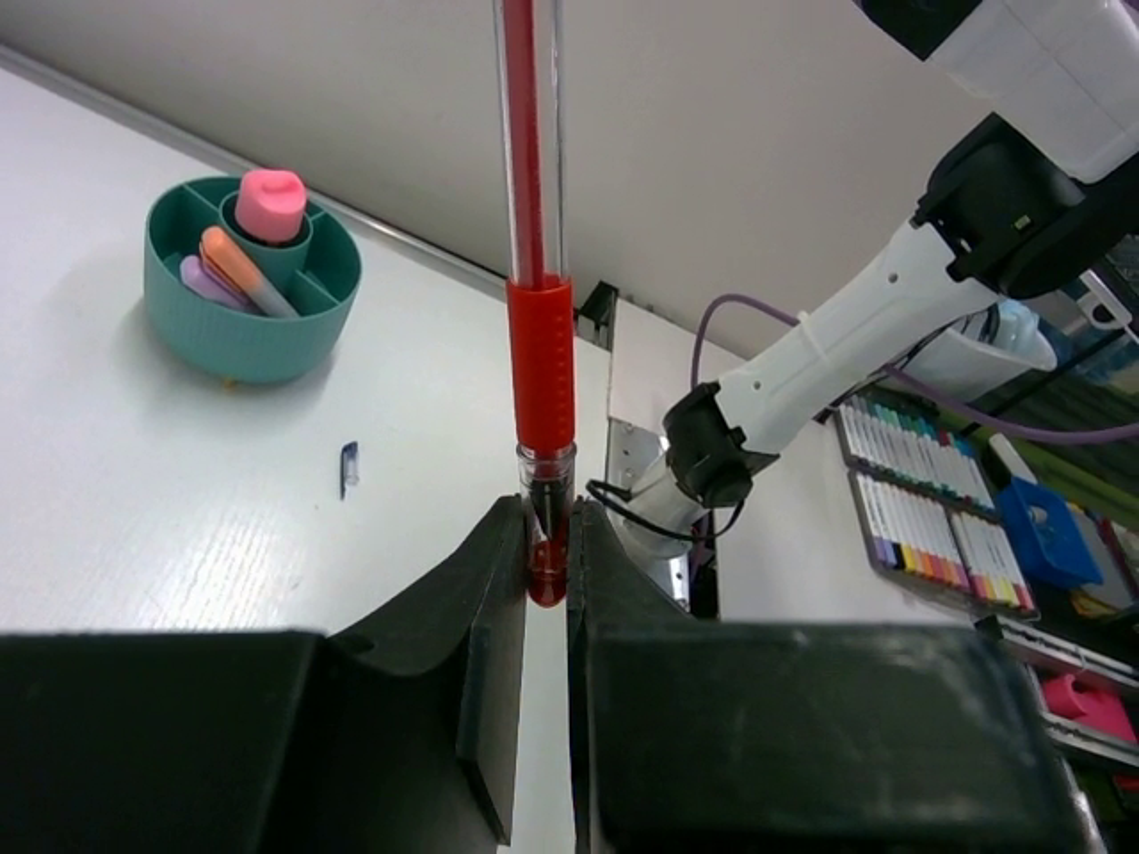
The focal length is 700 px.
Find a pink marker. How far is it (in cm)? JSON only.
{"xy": [271, 194], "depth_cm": 46.5}
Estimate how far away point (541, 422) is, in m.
0.118
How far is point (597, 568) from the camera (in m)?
0.102
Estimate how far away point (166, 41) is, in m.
0.674
